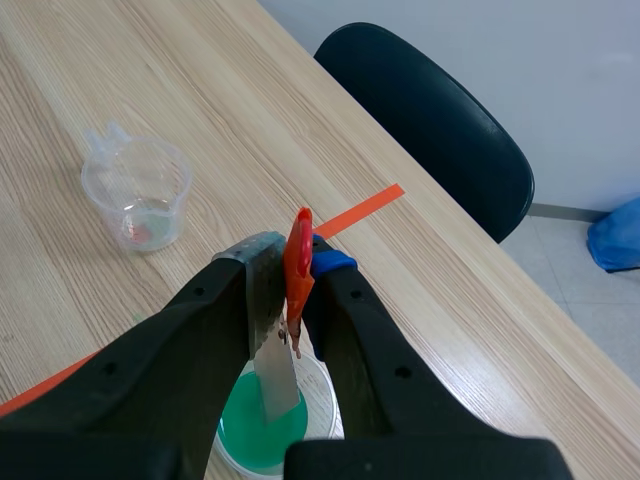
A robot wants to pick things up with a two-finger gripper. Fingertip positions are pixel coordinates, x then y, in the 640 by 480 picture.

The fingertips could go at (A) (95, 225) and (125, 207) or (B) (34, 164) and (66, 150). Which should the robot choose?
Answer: A

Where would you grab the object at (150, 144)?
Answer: [[160, 176], [197, 173]]

